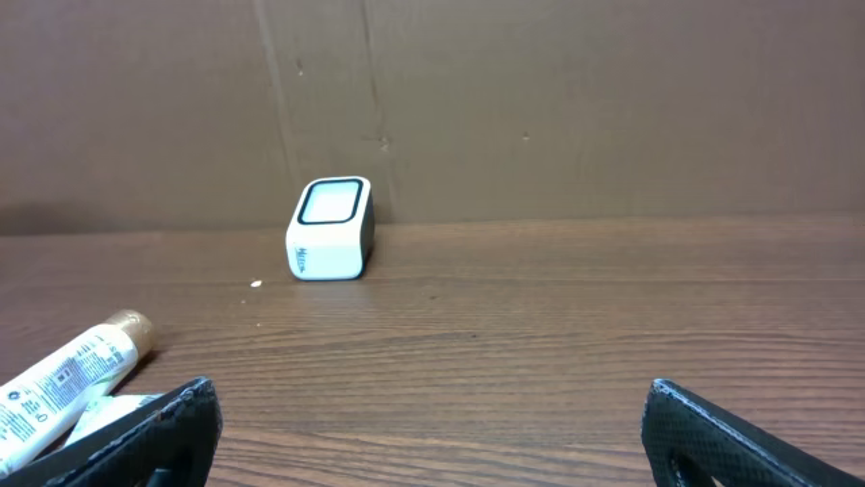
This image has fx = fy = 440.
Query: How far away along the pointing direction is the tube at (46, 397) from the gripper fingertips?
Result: 17.5 centimetres
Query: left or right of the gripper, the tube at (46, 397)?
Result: left
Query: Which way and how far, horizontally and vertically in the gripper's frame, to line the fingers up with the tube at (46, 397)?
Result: left 28.9 centimetres, then down 17.1 centimetres
